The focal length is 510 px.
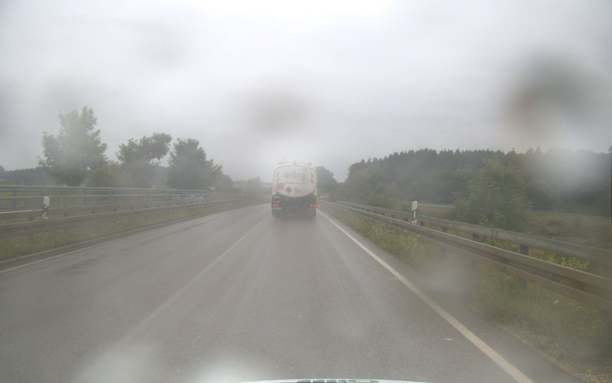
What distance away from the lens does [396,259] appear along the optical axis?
12.0 m

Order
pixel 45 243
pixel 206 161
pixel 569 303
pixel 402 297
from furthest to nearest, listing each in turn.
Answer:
pixel 206 161 → pixel 45 243 → pixel 402 297 → pixel 569 303

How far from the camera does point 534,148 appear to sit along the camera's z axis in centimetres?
597

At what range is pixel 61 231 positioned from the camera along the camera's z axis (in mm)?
14956

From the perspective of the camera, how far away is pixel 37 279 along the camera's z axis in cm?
1276

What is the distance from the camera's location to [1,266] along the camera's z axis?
9.80m

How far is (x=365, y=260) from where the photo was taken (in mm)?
11338

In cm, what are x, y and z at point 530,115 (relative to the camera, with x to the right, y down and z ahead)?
(254, -81, 595)

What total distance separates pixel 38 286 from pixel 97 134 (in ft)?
65.9

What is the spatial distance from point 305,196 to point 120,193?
14697mm

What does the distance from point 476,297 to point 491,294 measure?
19.8 inches

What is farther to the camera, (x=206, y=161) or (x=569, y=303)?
(x=206, y=161)

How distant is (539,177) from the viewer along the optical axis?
593 cm

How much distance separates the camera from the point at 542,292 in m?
7.23

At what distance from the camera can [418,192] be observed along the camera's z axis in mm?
13283

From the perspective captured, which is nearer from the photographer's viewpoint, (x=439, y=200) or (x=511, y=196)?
(x=439, y=200)

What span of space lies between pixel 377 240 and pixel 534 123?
9927 mm

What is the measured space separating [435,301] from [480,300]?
2.03 ft

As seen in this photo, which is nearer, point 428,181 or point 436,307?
point 436,307

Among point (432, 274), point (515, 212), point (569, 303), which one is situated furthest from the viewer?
point (515, 212)

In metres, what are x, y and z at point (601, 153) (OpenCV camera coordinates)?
(3.21, -0.36, 5.69)

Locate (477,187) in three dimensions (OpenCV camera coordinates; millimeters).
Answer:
(7455, -36, 22967)

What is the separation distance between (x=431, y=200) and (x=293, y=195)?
1465 centimetres
